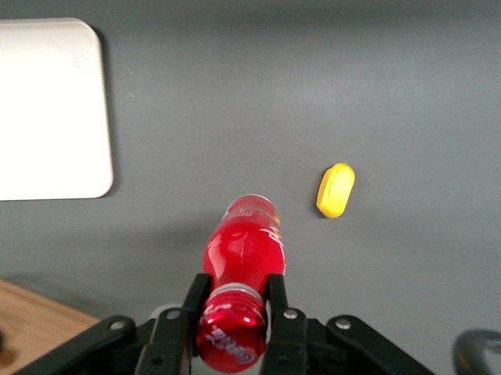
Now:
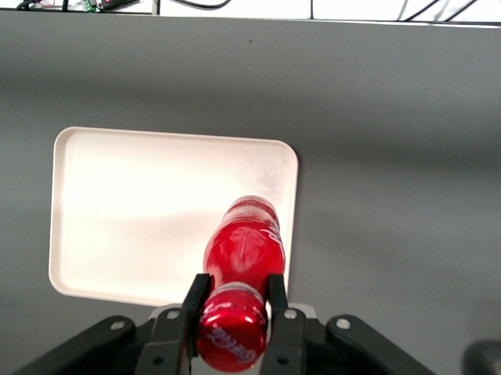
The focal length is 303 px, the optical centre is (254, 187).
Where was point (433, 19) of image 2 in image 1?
out of view
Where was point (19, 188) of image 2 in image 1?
out of view
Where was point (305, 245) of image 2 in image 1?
[124, 123]
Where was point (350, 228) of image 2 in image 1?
[162, 101]
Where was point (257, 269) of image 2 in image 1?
moved
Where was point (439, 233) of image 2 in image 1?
[246, 95]
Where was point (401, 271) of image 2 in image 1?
[216, 137]
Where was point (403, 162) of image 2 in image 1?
[202, 29]
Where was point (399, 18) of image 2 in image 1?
out of view
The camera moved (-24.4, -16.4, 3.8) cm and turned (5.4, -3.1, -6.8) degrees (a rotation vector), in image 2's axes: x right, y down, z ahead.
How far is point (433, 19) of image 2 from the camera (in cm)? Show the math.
Same point in image 1: out of view, so can't triangulate
Estimated depth ≈ 42.5 cm
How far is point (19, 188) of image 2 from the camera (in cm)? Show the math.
Same point in image 1: out of view, so can't triangulate
Estimated depth ≈ 47.7 cm
